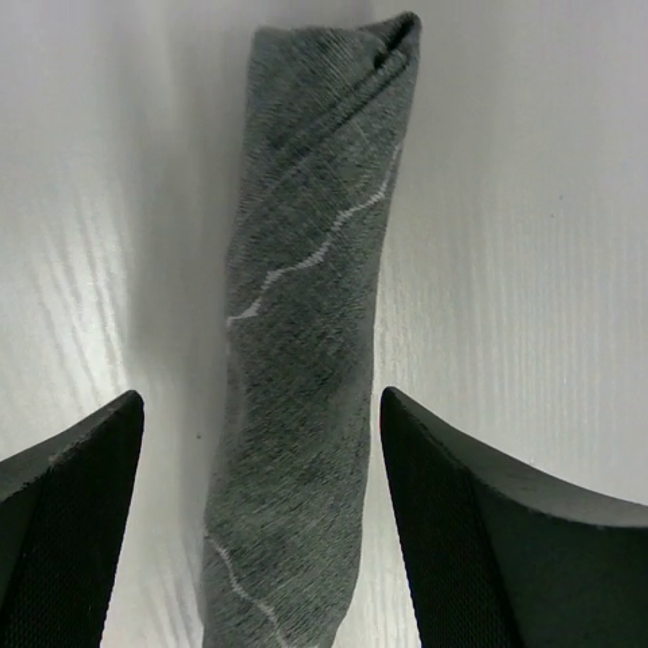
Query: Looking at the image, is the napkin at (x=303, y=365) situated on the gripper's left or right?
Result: right
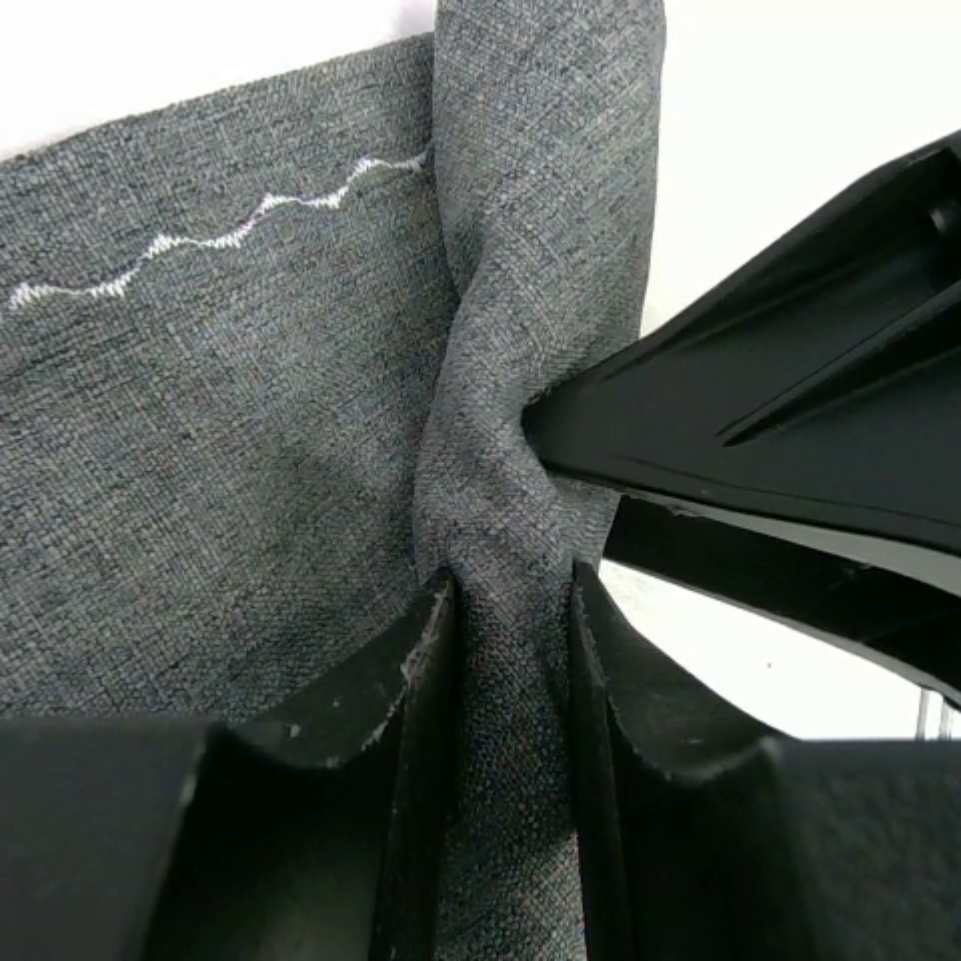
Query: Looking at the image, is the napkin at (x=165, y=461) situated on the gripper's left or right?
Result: left
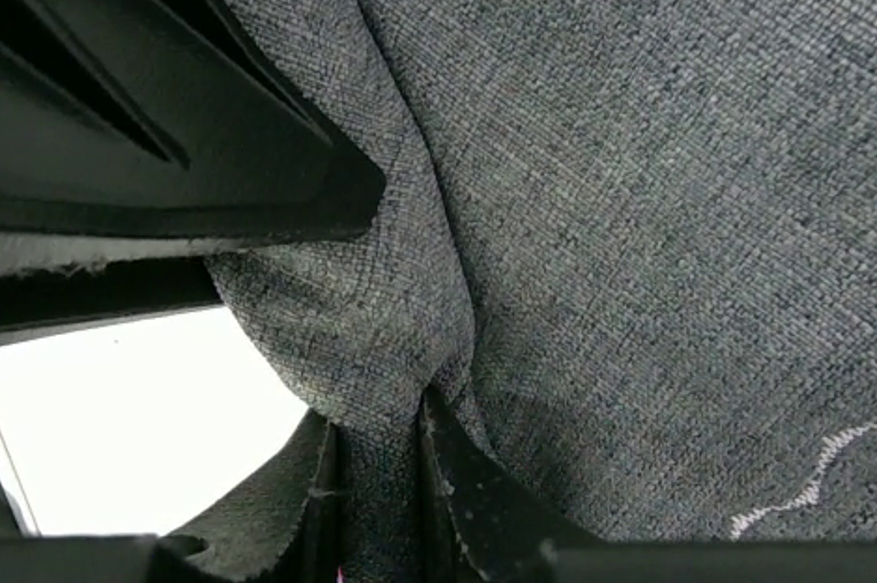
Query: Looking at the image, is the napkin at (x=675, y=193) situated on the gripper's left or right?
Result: right
